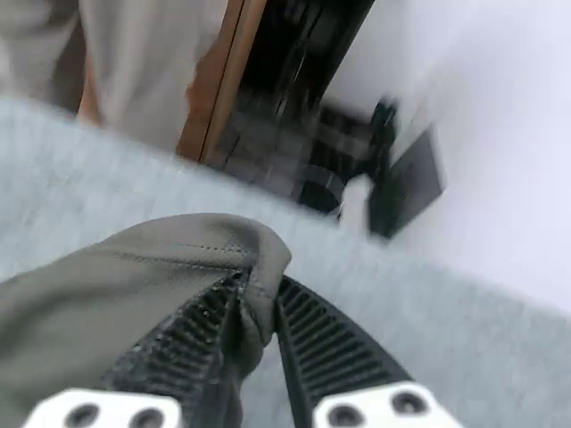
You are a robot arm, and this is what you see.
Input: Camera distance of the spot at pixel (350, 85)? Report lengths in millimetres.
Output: Measured from the camera, the spot at pixel (350, 85) is 1223 mm away.
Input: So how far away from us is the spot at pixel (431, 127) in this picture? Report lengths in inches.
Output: Relative to the camera, the spot at pixel (431, 127) sits at a depth of 34.6 in.
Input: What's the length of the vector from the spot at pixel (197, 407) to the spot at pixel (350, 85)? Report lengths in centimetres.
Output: A straight line from the spot at pixel (197, 407) to the spot at pixel (350, 85) would be 123.6 cm long.
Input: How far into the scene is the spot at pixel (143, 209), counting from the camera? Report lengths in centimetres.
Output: The z-distance from the camera to the spot at pixel (143, 209) is 27.5 cm.
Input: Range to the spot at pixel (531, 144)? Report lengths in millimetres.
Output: The camera is separated from the spot at pixel (531, 144) by 581 mm.
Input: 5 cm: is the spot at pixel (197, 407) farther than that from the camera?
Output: Yes.
